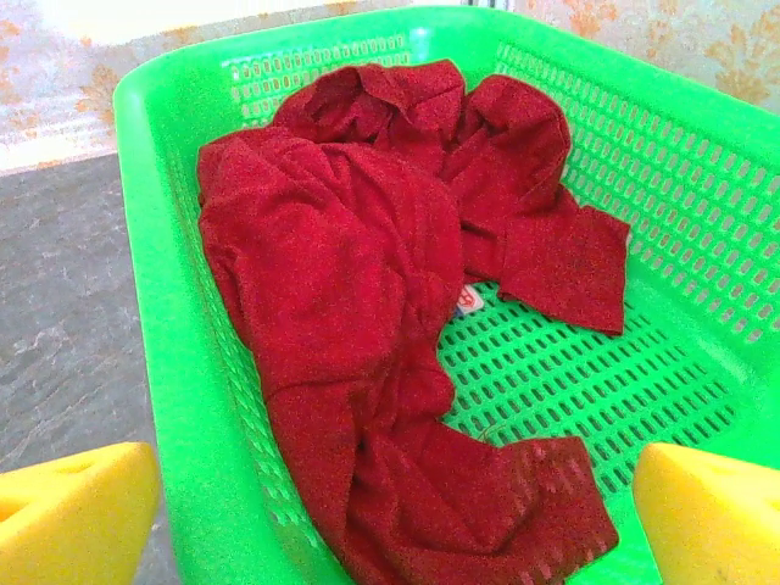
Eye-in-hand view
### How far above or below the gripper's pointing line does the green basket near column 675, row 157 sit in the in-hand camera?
Shift 2.8 centimetres up to line up.

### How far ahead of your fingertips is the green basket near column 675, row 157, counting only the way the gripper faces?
17.2 centimetres from the fingertips.

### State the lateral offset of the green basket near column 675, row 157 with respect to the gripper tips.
Best guess: 14.0 centimetres right.

